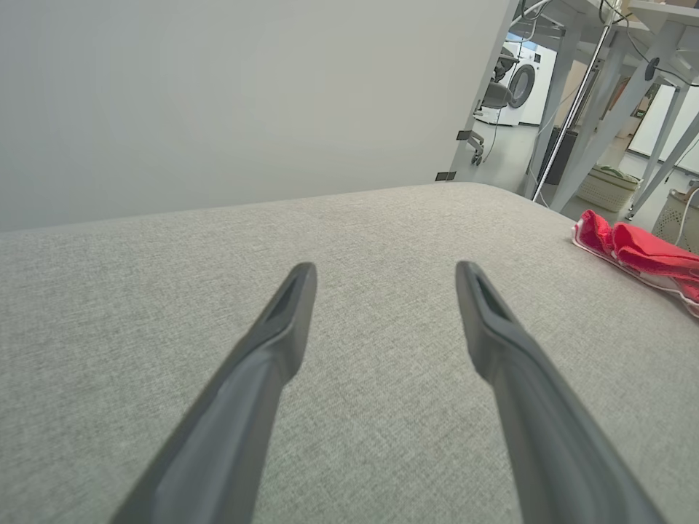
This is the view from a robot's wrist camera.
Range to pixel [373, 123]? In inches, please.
~23.4 in.
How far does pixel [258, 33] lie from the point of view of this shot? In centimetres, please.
~43.0 cm.
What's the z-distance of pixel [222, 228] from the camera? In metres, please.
~0.270 m.
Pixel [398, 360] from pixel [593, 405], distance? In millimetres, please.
~108 mm.
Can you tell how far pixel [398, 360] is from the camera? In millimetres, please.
~180 mm.
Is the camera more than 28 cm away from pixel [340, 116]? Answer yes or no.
Yes.
